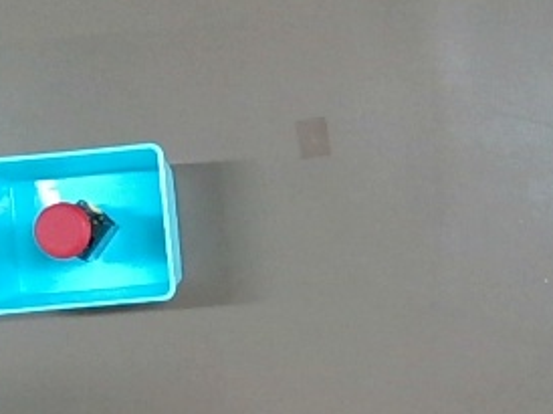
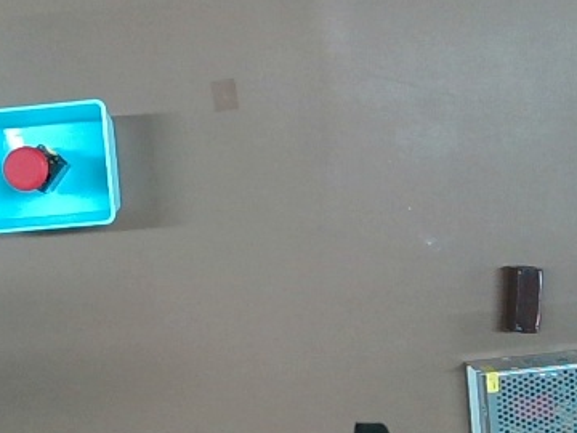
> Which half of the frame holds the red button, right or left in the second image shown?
left
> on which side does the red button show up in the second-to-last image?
left
